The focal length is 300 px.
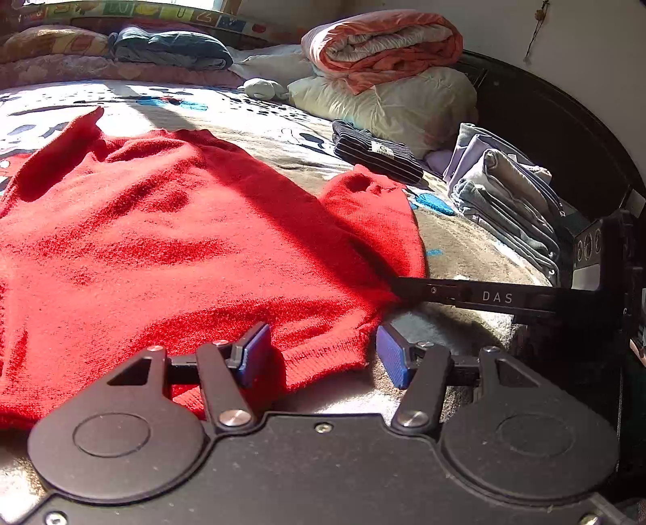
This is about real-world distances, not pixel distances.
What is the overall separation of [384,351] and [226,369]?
72mm

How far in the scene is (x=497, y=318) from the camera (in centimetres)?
26.8

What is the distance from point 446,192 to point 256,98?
759 millimetres

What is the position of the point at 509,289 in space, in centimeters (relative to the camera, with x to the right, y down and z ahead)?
(11.1, 1.8, 15.6)

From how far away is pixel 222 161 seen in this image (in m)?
0.333

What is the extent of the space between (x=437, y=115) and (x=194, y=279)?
2.994ft

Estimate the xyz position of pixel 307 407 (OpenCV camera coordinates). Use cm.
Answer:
(-0.9, 7.2, 13.6)

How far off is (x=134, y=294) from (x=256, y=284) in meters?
0.077

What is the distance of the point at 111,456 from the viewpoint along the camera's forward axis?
0.041 m

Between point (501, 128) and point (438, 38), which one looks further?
point (501, 128)

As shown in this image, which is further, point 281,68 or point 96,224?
point 281,68

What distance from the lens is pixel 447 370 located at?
8.3 cm

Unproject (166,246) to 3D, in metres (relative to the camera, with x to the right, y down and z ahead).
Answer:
(-0.104, -0.009, 0.178)

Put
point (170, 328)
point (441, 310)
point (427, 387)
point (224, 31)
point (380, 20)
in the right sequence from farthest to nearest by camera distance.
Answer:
1. point (224, 31)
2. point (380, 20)
3. point (441, 310)
4. point (170, 328)
5. point (427, 387)

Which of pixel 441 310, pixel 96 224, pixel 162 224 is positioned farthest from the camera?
pixel 441 310

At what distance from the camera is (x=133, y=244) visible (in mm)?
165

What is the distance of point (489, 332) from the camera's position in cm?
24.1

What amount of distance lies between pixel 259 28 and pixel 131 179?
1770 millimetres

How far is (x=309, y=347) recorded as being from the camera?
0.159 meters

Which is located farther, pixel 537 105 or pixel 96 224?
pixel 537 105

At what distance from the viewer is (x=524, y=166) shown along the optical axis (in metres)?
0.576

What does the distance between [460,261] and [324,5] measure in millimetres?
2046

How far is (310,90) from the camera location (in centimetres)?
100.8
